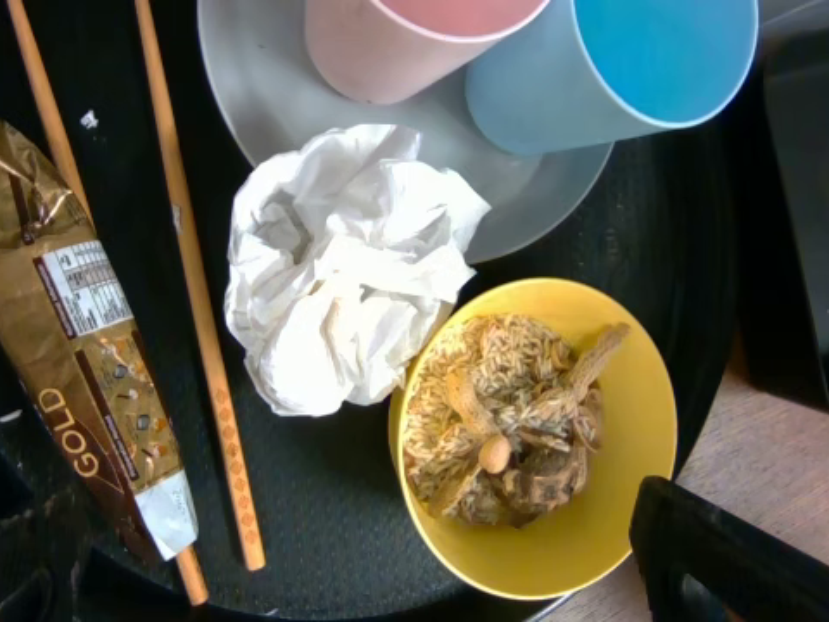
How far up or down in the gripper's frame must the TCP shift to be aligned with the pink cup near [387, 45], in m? Up: 0.070 metres
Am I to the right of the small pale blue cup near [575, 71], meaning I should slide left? No
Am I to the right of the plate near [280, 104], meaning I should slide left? Yes
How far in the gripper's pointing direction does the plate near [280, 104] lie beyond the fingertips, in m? About 0.166 metres
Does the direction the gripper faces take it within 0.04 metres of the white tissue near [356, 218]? Yes
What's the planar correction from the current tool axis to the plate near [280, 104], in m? Left: 0.033 metres; up: 0.048 metres
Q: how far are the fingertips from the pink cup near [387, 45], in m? About 0.136 metres
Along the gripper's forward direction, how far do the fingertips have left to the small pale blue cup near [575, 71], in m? About 0.116 metres
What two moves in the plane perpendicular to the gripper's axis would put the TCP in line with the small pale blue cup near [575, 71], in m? Right: 0.066 metres; up: 0.063 metres
